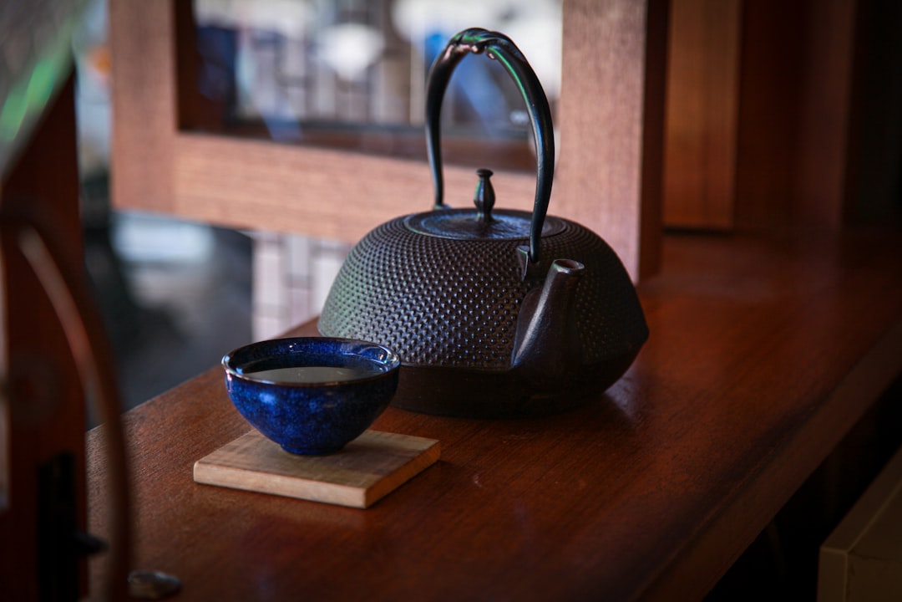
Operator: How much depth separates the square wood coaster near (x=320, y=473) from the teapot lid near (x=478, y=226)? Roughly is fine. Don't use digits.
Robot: thirteen centimetres
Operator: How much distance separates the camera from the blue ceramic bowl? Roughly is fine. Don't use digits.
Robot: seventy-seven centimetres
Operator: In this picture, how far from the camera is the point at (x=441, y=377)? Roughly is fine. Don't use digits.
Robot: eighty-seven centimetres
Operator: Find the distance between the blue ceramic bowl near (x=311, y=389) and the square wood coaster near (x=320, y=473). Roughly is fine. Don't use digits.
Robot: five centimetres
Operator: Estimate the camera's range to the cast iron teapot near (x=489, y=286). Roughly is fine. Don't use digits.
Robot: eighty-seven centimetres
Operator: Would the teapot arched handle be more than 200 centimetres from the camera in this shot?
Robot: no
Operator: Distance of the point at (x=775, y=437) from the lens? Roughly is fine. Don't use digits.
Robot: eighty-nine centimetres
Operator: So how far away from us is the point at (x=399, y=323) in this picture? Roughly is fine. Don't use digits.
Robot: eighty-eight centimetres
